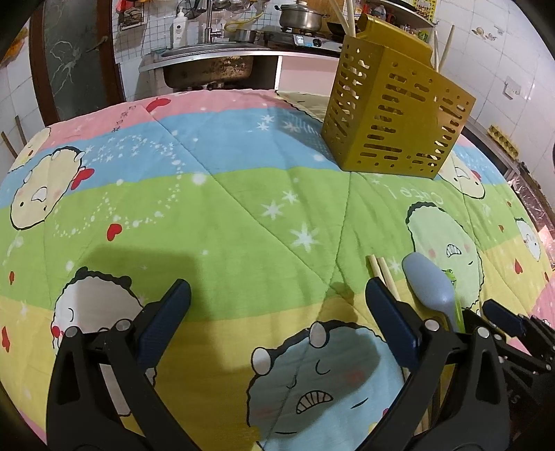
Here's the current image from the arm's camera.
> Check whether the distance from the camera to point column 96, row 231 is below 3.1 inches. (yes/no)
no
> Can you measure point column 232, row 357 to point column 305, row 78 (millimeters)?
1217 millimeters
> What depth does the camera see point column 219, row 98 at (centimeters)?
25.6 centimeters
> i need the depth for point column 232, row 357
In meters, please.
0.093 meters
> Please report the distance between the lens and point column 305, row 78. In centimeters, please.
96.4 centimeters
